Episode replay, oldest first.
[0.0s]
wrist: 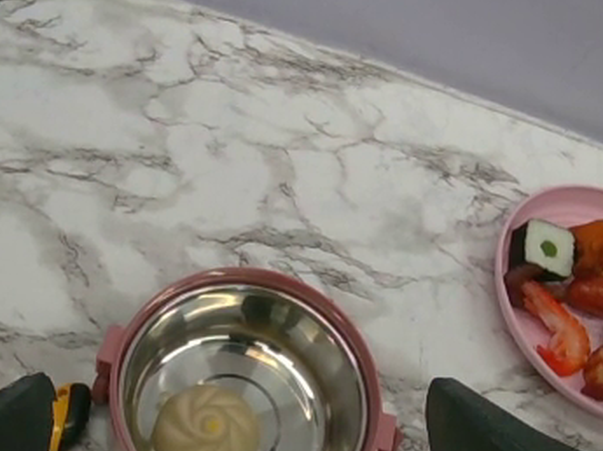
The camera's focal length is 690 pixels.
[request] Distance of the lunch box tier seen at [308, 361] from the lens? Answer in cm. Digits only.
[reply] 41.1
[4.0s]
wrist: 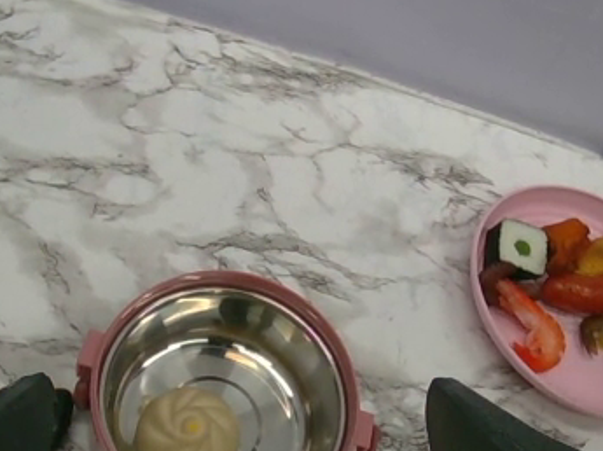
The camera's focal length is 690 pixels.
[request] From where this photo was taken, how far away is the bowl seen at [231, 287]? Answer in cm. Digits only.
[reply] 39.8
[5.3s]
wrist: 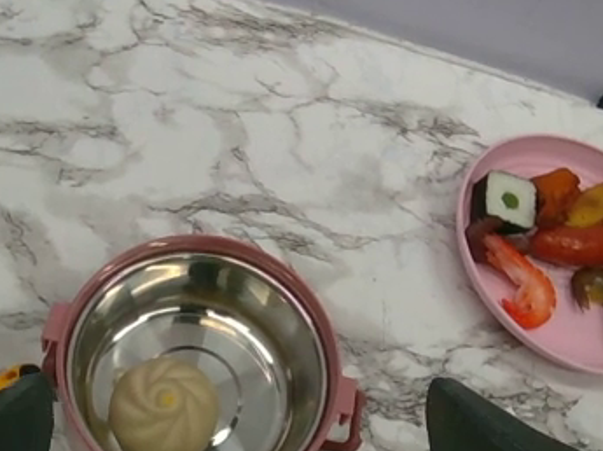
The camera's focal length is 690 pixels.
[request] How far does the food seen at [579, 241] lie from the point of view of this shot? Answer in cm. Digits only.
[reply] 50.2
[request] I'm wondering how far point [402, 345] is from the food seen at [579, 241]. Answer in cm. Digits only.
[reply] 15.7
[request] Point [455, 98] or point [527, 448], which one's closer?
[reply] point [527, 448]
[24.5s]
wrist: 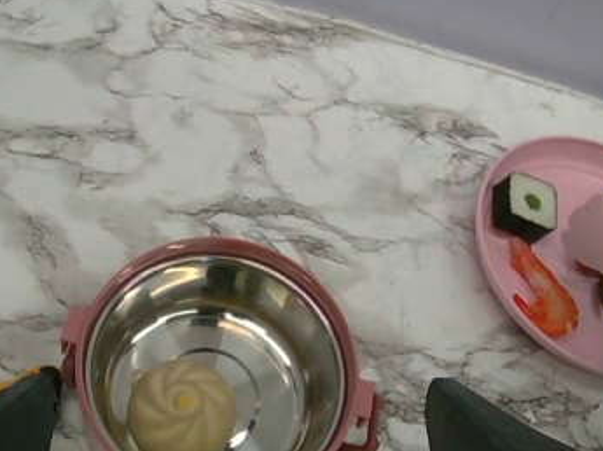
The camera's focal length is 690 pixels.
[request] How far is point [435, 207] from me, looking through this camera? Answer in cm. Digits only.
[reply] 51.7
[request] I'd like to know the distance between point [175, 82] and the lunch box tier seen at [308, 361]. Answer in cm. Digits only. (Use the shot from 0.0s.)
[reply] 25.4
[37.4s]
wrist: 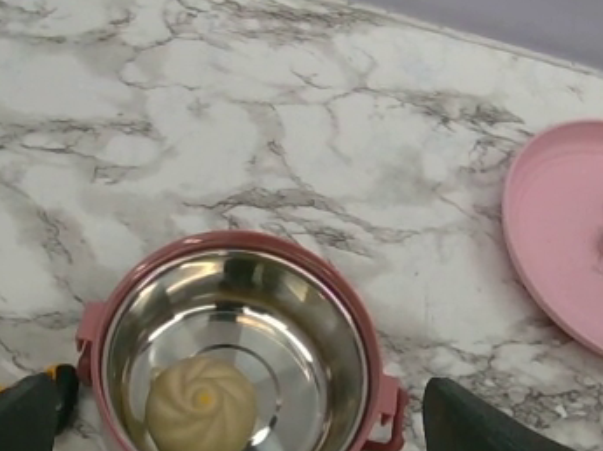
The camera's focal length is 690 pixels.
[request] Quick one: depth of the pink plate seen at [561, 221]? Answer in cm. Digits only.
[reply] 50.3
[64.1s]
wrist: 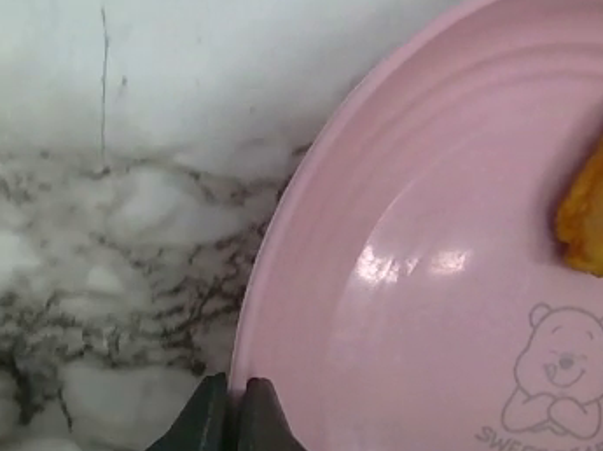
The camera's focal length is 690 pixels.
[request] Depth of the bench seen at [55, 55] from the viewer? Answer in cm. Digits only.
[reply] 15.5
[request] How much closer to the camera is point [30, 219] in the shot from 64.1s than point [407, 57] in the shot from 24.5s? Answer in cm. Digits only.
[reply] 44.2
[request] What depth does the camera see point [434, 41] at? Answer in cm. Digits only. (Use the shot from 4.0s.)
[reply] 60.4
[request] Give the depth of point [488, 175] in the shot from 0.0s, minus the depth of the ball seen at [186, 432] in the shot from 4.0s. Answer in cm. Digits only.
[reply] 22.1
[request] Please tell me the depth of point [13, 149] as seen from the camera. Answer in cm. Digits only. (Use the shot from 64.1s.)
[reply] 15.3
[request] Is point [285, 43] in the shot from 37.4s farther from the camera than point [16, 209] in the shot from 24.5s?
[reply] Yes.
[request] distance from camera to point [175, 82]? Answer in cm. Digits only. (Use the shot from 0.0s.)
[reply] 54.2
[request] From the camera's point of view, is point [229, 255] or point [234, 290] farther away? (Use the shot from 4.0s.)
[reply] point [229, 255]
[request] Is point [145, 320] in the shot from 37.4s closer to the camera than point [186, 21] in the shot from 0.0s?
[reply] Yes.
